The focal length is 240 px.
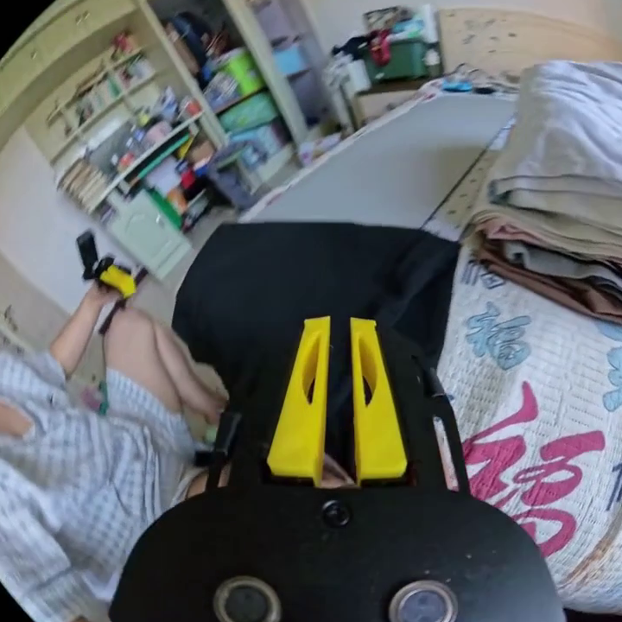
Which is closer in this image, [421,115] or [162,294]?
[421,115]

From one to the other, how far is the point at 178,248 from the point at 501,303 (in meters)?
3.776

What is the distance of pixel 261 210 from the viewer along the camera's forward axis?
1078 mm

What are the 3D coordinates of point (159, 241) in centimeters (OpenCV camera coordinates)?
(-210.6, -96.8, 301.4)

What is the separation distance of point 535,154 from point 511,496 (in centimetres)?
64.1

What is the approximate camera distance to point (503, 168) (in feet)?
1.285

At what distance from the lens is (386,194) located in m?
0.753

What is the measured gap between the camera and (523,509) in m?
0.204

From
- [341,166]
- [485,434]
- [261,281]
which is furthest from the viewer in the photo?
[341,166]

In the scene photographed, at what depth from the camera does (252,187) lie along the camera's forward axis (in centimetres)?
340.2

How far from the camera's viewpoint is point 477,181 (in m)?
0.622

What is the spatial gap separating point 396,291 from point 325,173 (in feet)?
2.720

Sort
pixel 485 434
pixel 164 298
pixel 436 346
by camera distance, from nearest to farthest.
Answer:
pixel 485 434 → pixel 436 346 → pixel 164 298

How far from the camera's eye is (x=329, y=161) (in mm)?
1134

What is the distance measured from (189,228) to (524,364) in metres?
4.638

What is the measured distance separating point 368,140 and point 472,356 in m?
1.298

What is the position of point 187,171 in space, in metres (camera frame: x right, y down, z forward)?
(-1.953, -2.153, 3.263)

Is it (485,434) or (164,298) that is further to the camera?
(164,298)

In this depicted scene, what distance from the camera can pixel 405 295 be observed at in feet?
1.606

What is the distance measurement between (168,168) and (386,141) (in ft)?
11.181

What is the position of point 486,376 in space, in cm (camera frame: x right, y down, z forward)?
(31.7, 11.6, 36.0)

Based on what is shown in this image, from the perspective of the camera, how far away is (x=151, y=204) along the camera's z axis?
9.050ft

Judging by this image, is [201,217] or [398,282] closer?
[398,282]
